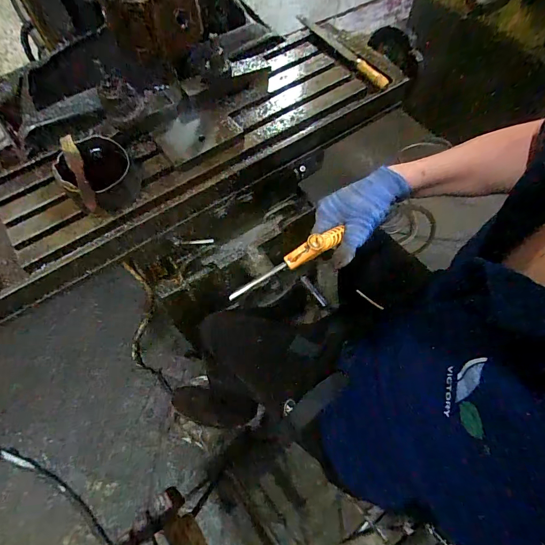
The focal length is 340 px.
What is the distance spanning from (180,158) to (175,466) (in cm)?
102.6

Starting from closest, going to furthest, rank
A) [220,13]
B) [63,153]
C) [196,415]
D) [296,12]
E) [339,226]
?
[339,226], [63,153], [220,13], [196,415], [296,12]

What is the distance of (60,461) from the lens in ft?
3.689

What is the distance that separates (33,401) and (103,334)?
0.330m

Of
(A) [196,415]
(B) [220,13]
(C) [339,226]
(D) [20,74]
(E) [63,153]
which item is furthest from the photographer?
(A) [196,415]

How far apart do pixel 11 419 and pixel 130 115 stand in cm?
122.9

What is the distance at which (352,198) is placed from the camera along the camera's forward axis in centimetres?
42.0

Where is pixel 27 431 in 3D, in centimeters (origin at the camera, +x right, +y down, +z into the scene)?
(-86.8, 56.3, 116.4)

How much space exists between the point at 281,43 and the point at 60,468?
1.414 meters

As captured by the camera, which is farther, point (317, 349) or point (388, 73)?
point (317, 349)

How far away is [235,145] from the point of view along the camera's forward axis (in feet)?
1.894

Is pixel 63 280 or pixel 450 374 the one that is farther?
pixel 63 280

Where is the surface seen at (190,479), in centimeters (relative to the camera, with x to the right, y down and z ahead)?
(-27.4, 68.8, 110.6)

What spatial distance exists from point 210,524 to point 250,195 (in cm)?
101.3

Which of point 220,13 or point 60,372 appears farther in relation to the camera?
point 60,372

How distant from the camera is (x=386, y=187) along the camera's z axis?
417 millimetres

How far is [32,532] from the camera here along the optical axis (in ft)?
3.421

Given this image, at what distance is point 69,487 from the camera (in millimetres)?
1094

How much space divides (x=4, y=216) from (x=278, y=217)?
0.481 m

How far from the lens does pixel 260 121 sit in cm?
61.7

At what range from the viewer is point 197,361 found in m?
1.127

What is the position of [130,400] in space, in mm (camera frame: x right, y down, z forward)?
(-516, 466, 1213)

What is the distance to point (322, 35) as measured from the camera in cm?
72.3
